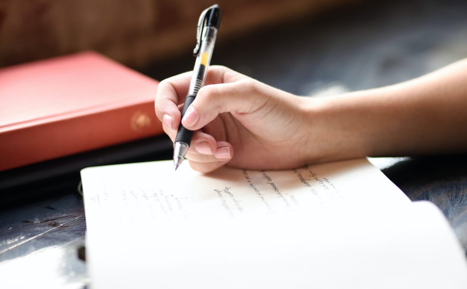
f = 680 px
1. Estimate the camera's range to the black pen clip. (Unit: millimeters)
551 mm.
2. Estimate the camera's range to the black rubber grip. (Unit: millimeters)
502 mm.
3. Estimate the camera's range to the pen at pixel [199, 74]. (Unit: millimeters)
532 mm.
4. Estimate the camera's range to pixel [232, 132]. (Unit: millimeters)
563 mm.
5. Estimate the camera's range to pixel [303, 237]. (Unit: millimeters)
422 mm.
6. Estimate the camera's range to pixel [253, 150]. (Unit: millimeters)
546 mm.
